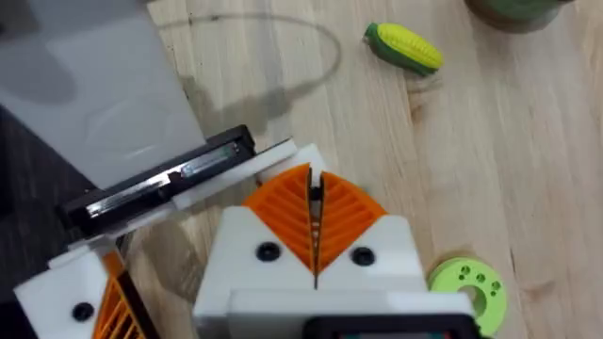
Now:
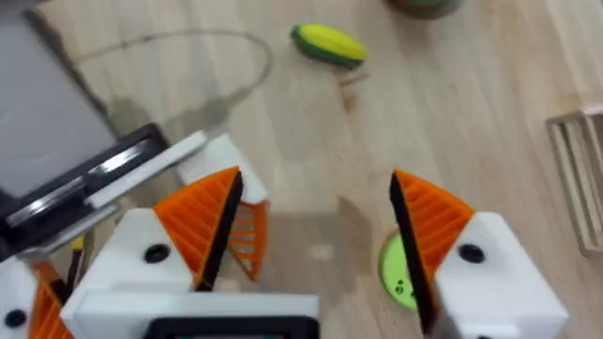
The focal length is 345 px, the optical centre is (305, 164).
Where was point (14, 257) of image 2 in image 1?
[86, 247]
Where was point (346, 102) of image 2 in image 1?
[413, 111]
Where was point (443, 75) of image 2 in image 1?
[520, 96]
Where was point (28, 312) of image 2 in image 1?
[97, 305]
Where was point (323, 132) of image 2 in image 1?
[385, 140]
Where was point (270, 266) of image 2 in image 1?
hidden
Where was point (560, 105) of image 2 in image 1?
out of view
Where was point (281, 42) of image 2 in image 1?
[352, 38]
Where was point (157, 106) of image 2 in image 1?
[218, 90]
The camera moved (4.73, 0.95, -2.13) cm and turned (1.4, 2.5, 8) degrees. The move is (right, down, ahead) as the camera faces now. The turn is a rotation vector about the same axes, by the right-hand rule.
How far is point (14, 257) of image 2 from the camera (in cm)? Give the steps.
Match in image 1: (86, 247)
Lens distortion: small
Without the rotation = (86, 247) rotated by (-1.4, -2.5, -8) degrees = (78, 290)
Parallax in x = 78 - 14 = 64 px
Pixels from centre = 78 - 305 = -227 px
Depth = (focal length · move right - pixels from centre · move ahead) / parallax = (345 · 4.73 - (-227) · (-2.13)) / 64 = (1631.85 - 483.51) / 64 = 1148.34 / 64 = 17.9 cm
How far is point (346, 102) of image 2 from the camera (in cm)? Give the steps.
Match in image 1: (413, 111)
Lens distortion: small
Without the rotation = (413, 111) rotated by (-1.4, -2.5, -8) degrees = (389, 107)
Parallax in x = 389 - 346 = 43 px
Pixels from centre = 389 - 305 = 84 px
Depth = (focal length · move right - pixels from centre · move ahead) / parallax = (345 · 4.73 - 84 · (-2.13)) / 43 = (1631.85 - (-178.92)) / 43 = 1810.77 / 43 = 42.1 cm
